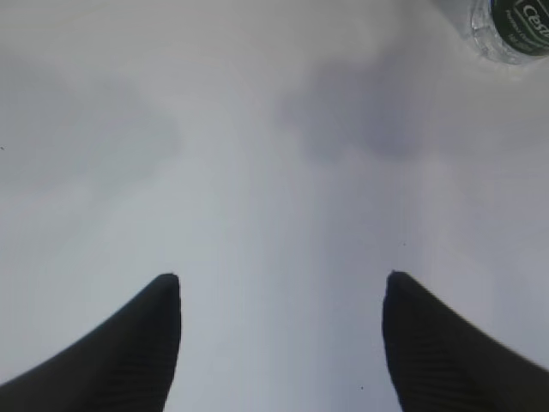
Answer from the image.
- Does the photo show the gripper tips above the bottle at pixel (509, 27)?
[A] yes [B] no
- B
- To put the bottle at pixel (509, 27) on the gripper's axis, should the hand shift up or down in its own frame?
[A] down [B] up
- B
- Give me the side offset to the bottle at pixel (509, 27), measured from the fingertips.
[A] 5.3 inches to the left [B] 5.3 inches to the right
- B
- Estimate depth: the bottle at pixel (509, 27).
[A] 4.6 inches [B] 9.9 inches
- B
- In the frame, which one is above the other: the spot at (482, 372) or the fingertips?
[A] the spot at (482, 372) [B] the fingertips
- B
